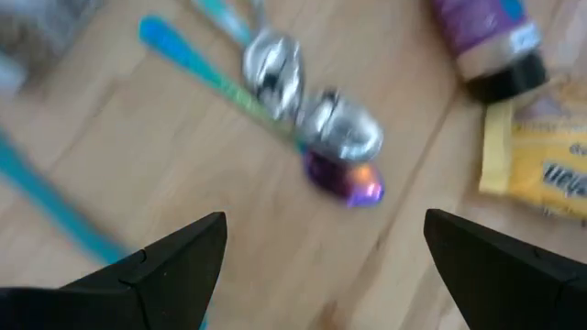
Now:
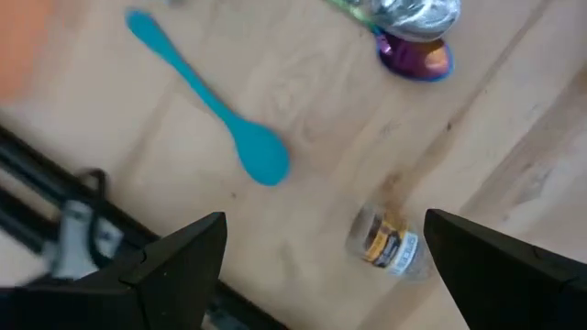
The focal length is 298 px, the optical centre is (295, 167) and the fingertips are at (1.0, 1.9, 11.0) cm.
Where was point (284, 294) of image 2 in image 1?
out of view
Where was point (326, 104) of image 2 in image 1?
[251, 226]
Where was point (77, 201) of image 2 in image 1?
out of view
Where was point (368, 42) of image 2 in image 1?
[292, 159]
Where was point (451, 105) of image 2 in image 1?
[378, 223]
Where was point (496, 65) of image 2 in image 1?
[410, 182]
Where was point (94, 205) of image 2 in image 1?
out of view
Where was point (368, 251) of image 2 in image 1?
out of view
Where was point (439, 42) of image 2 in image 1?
[369, 166]
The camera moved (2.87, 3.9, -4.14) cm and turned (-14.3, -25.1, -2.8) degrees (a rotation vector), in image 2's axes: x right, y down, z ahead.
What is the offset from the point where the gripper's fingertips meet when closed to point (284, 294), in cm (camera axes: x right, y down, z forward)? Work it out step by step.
In image 1: out of view, so can't triangulate
Depth by eye ≈ 25.6 cm
Right of the camera = (x − centre x) × depth / focal length = (284 − 295) × 25.6 / 298 = -0.9 cm
Down from the camera = (y − centre y) × depth / focal length = (294 − 167) × 25.6 / 298 = 10.9 cm
Offset = (right, down, depth) − fingertips = (-0.9, 10.9, 25.6) − (1.0, 1.9, 11.0) = (-1.9, 9.0, 14.6) cm
Between the fingers? no
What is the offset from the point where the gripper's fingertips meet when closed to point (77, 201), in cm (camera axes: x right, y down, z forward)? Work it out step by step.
In image 1: out of view, so can't triangulate
Depth by eye ≈ 25.0 cm
Right of the camera ≈ -18.6 cm
Down from the camera ≈ 2.8 cm
Offset = (right, down, depth) − fingertips = (-18.6, 2.8, 25.0) − (1.0, 1.9, 11.0) = (-19.6, 0.9, 14.0) cm
Between the fingers? no
